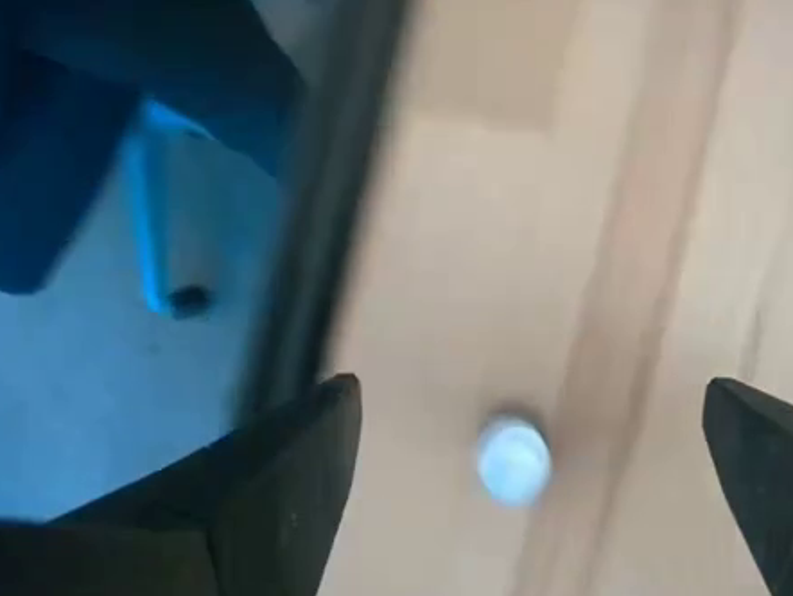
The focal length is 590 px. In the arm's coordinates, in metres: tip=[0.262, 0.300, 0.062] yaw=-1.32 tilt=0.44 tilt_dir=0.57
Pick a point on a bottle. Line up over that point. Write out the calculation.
Bottle: at (514, 458)
Spot straight below the gripper: (543, 380)
Error right in the image ≈ -0.008 m
Error up in the image ≈ -0.021 m
Image right, in the arm's axes = (cos(yaw), sin(yaw)) = (cos(-1.32), sin(-1.32)) = (0.248, -0.969)
Image up, in the arm's axes = (-sin(yaw), cos(yaw)) = (0.969, 0.248)
Move = error right × image right + error up × image up = -0.008 × (0.248, -0.969) + (-0.021) × (0.969, 0.248) = (-0.022, 0.003) m
Target = tip + move = (0.262, 0.300) + (-0.022, 0.003) = (0.240, 0.303) m
Distance to move = √((-0.022)² + 0.003²) = 0.022 m
Lined up to begin with (within 0.02 m)? 0.022 ≥ 0.02, so no
